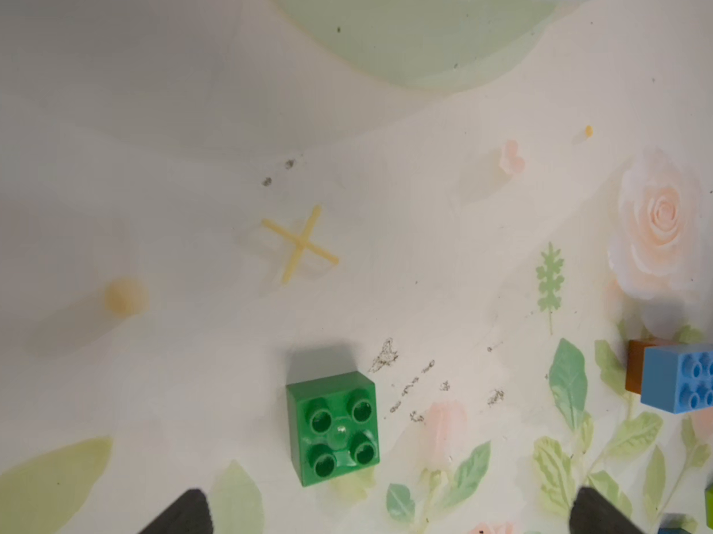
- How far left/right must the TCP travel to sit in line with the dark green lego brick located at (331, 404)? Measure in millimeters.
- 24 millimeters to the left
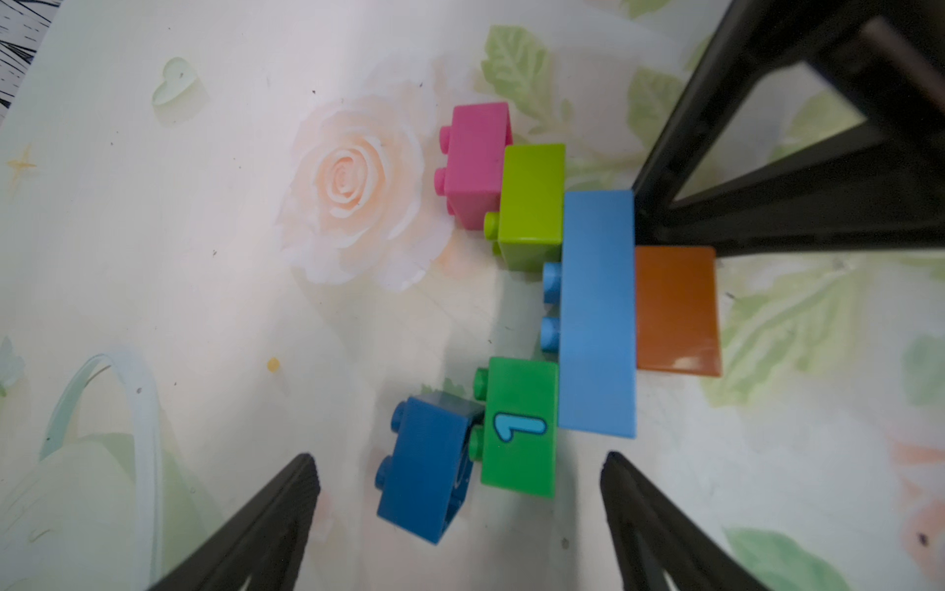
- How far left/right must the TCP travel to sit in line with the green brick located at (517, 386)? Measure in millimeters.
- 15 millimeters to the right
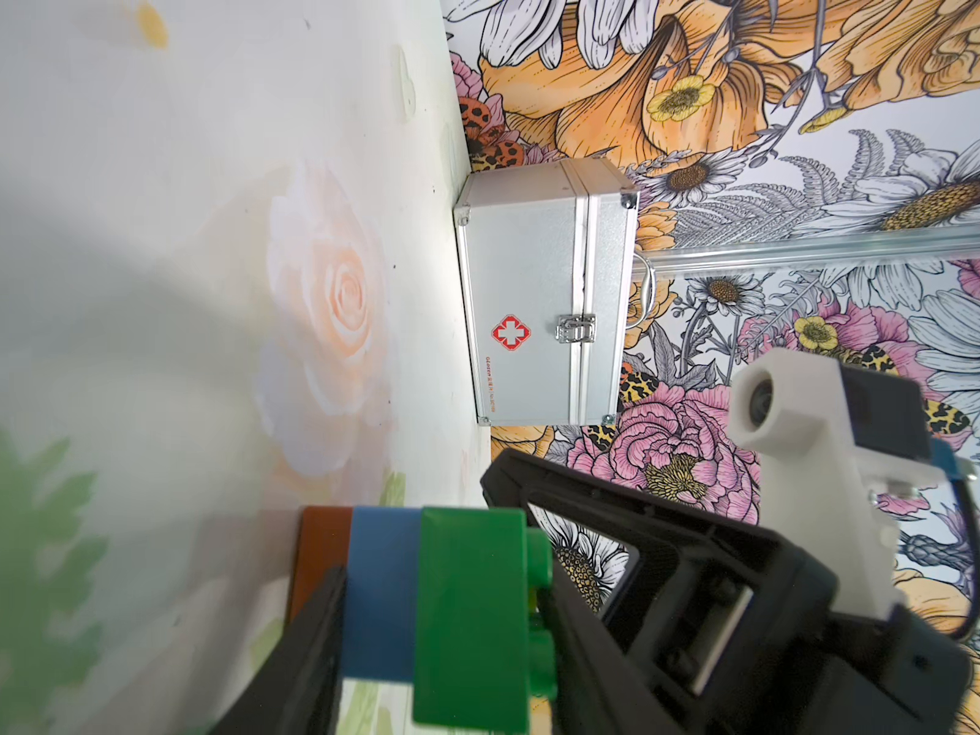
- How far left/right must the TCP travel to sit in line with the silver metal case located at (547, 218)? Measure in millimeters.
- 90 millimeters to the right
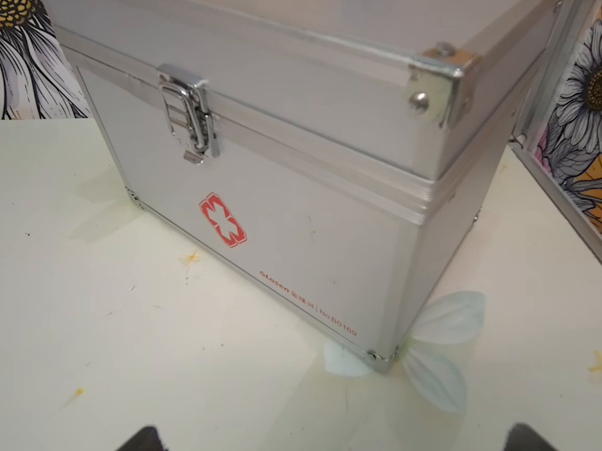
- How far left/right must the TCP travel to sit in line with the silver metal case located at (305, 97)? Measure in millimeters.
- 11 millimeters to the left
